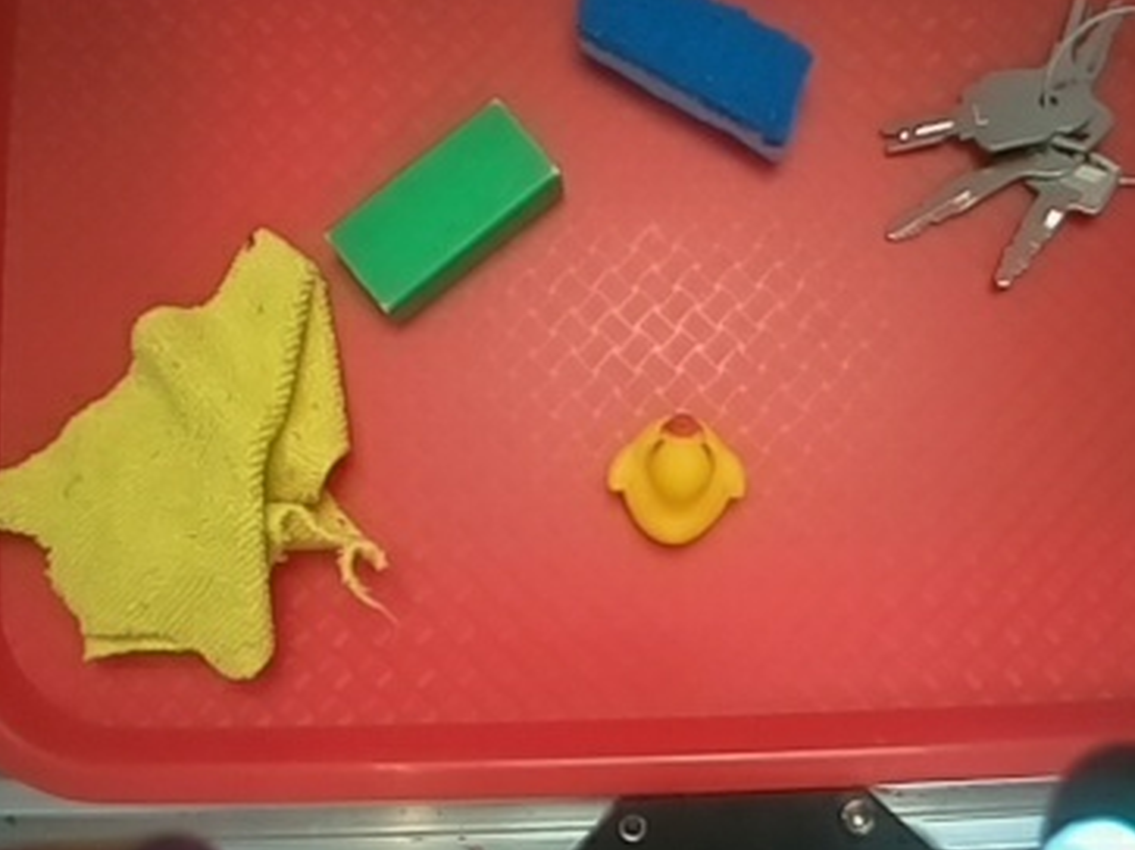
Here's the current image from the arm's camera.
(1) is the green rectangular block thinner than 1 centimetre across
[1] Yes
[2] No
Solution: 2
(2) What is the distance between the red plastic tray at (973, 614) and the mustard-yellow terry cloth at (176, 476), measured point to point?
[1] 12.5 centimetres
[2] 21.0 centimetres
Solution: 2
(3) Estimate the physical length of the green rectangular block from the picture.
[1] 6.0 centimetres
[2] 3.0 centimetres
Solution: 1
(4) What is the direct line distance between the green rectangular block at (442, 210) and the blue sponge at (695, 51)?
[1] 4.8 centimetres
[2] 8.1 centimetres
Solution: 2
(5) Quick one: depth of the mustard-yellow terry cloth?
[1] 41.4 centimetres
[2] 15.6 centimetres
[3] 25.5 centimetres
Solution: 3
